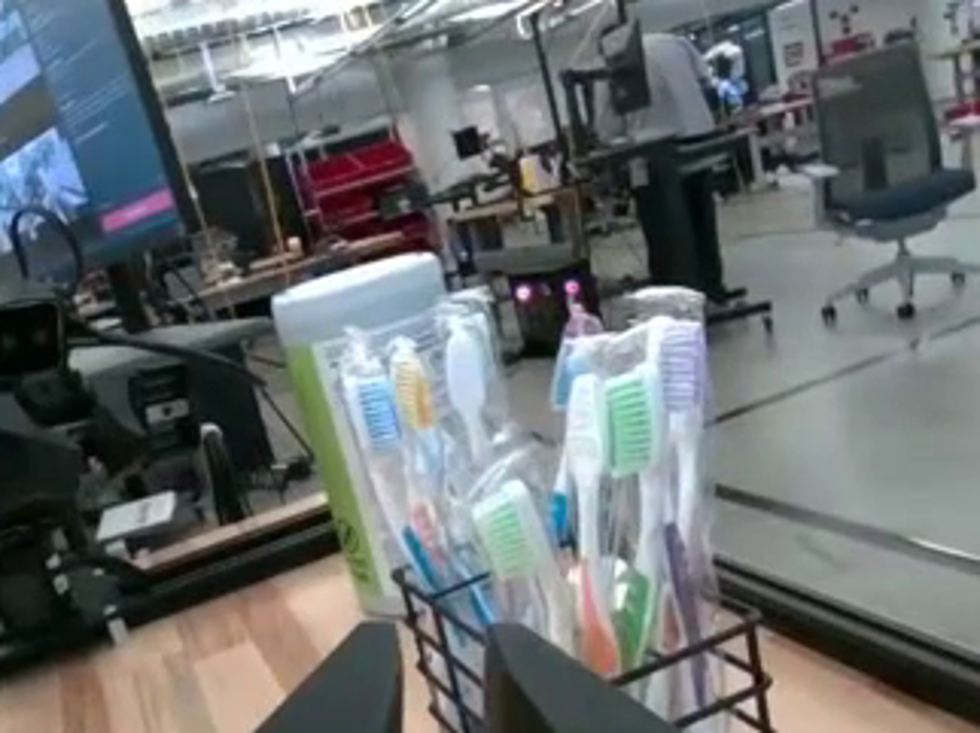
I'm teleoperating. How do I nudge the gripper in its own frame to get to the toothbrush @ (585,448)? Right: 2.5 inches; down: 1.6 inches; forward: 7.8 inches.
